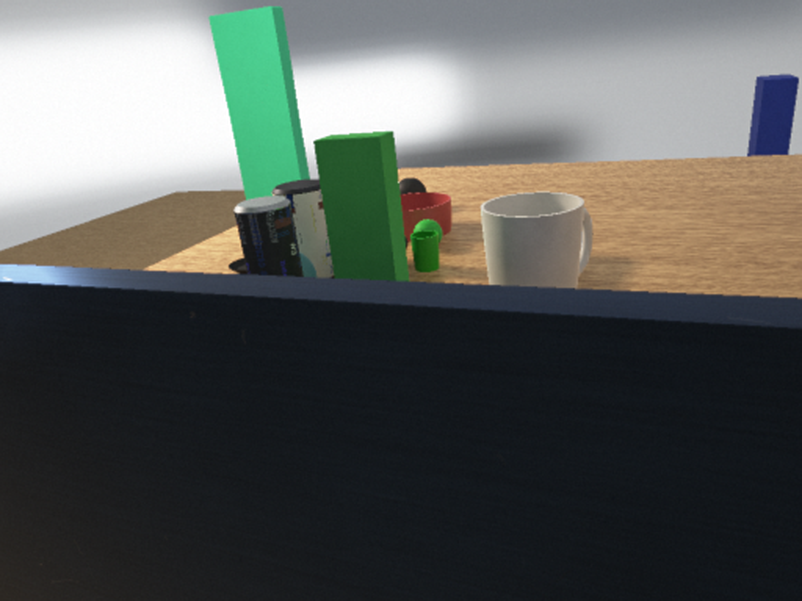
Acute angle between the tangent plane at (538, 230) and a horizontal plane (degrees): 88
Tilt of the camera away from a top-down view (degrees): 68
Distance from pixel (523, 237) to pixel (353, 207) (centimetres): 15
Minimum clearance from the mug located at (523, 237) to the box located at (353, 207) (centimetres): 7
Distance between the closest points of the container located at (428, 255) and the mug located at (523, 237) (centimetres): 14
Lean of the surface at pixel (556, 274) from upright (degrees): 4
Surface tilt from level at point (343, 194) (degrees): 90
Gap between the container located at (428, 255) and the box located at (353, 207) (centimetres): 16
